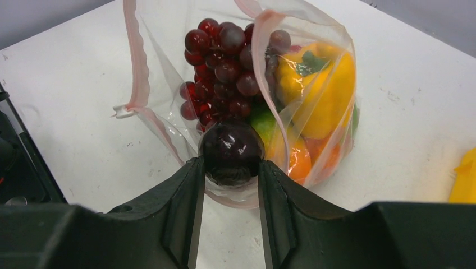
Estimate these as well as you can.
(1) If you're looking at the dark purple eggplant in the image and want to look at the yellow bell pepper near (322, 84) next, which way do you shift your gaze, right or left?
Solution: right
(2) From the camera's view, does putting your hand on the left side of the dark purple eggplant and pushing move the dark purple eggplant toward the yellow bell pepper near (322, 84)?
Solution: yes
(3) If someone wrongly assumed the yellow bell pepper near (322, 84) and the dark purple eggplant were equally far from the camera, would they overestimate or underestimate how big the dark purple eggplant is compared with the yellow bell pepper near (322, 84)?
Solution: overestimate
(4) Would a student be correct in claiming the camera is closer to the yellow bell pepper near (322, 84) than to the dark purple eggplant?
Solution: no
